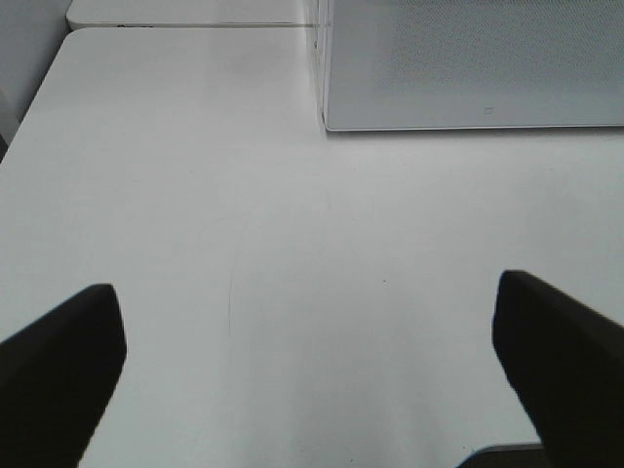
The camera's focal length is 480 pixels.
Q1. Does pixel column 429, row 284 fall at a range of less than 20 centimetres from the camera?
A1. No

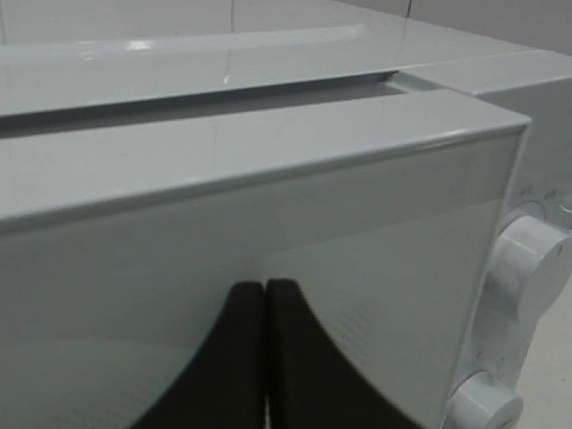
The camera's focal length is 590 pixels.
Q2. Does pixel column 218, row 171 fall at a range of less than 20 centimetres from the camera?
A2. Yes

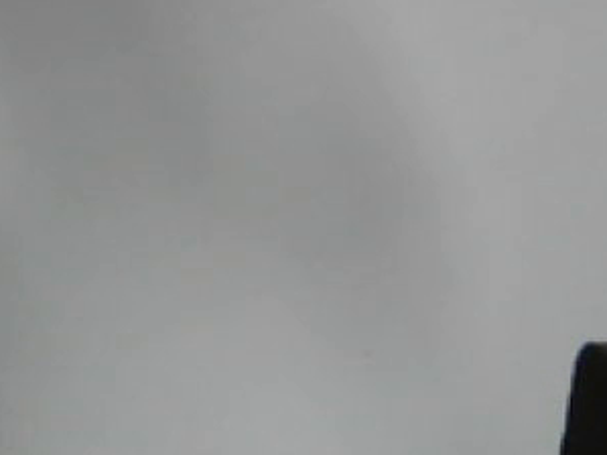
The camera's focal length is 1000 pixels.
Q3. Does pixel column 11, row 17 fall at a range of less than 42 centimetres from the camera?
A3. Yes

